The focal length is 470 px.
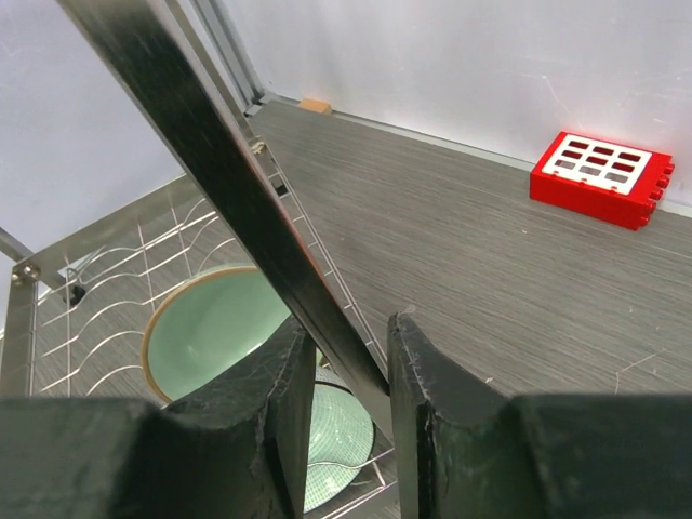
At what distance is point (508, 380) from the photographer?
1.104 ft

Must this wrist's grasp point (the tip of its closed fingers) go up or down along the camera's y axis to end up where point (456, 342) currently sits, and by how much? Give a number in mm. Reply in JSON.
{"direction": "down", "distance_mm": 45}

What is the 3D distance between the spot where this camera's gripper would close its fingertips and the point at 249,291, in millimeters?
167

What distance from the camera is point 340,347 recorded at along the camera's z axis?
0.11 metres

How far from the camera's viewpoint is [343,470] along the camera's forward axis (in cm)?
31.7

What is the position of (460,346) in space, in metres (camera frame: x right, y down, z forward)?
(0.090, 0.068, 0.363)

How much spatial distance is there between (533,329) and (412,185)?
20.3cm

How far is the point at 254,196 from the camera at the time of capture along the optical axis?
0.08 m

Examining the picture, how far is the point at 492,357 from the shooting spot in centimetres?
35.0

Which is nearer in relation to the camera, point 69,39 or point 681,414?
point 681,414

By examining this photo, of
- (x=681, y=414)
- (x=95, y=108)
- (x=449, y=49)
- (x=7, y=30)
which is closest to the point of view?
(x=681, y=414)

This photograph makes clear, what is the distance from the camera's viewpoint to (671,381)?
304 millimetres

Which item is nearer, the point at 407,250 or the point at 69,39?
the point at 407,250

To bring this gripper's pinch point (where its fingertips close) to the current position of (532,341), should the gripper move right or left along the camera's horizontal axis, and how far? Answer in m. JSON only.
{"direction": "right", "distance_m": 0.140}

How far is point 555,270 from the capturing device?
381mm

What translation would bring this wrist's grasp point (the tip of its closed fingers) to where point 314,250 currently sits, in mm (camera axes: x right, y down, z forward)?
(-33, -29, 316)

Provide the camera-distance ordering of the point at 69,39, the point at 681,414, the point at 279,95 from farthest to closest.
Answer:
the point at 279,95 → the point at 69,39 → the point at 681,414

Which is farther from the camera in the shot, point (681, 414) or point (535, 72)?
point (535, 72)

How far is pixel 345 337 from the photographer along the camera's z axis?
0.11 m

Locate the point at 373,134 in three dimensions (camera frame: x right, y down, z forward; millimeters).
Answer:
(33, -150, 562)

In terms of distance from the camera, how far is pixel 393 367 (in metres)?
0.11

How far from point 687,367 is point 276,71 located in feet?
1.96

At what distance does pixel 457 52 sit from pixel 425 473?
0.46m

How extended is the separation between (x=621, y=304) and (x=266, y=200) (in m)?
0.35

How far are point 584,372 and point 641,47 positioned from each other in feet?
0.80

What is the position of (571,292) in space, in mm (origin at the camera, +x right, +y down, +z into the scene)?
(179, 26, 364)

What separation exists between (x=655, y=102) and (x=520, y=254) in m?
0.16
